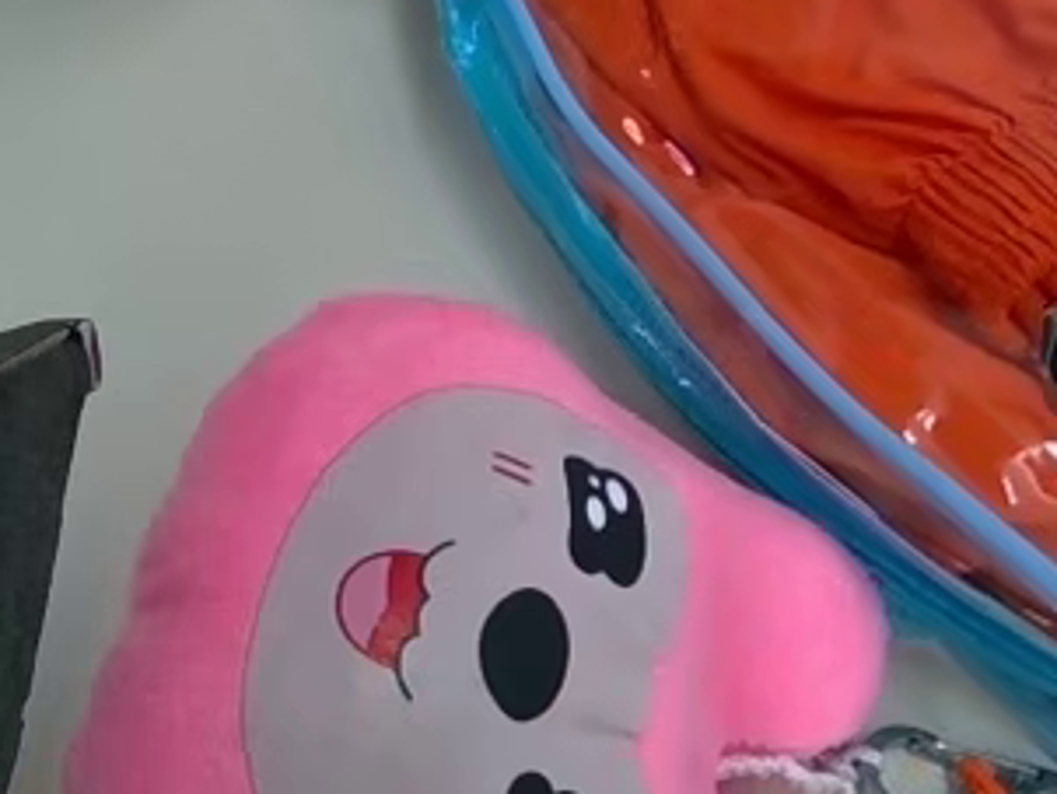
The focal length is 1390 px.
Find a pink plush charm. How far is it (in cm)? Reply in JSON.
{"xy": [470, 760], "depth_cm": 15.3}
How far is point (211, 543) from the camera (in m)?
0.164
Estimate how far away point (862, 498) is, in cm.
20.8
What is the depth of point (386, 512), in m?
0.166
